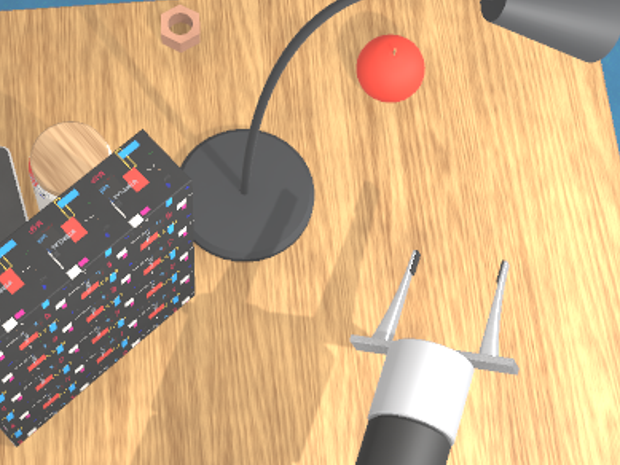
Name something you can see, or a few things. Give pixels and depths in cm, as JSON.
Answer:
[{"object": "nut", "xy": [174, 18], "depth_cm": 154.5}]

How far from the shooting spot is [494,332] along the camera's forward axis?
120.0cm

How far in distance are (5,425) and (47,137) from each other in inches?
10.21

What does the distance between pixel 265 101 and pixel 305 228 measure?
0.225 metres

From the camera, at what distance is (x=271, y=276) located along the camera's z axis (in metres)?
1.468

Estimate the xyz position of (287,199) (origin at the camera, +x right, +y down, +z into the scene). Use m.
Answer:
(-0.021, -0.031, 1.477)

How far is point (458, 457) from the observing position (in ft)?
4.655

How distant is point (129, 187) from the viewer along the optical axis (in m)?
1.186

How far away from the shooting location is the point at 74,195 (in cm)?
118.1

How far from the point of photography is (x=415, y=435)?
115.4 centimetres

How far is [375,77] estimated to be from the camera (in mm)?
1491

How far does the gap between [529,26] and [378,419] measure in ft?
1.027

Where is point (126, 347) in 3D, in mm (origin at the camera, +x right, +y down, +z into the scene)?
(-167, 105, 1418)

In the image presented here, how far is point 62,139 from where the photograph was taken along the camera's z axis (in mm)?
1386
